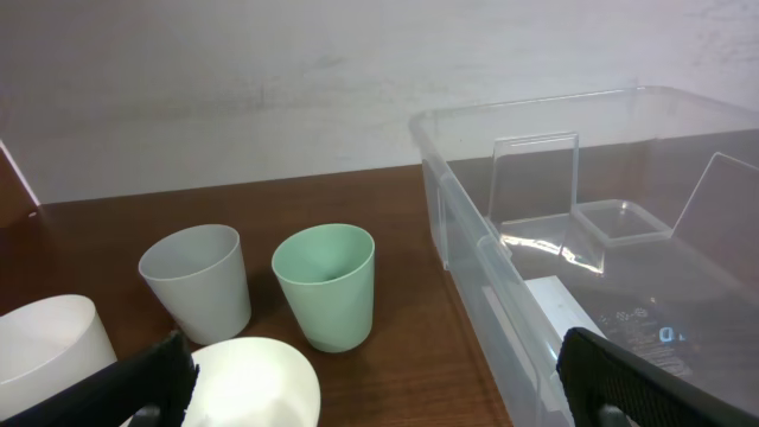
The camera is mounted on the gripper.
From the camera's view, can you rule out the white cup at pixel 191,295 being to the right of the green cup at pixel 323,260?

Yes.

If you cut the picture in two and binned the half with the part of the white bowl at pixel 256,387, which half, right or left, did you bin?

Left.

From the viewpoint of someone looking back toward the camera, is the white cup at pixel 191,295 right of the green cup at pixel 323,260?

Yes.

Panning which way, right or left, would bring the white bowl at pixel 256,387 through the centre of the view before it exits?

Left.

